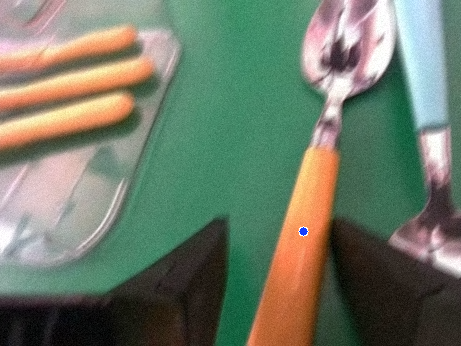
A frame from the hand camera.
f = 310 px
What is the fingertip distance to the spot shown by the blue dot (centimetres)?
The gap between the jaw tips and the spot shown by the blue dot is about 1.4 cm.
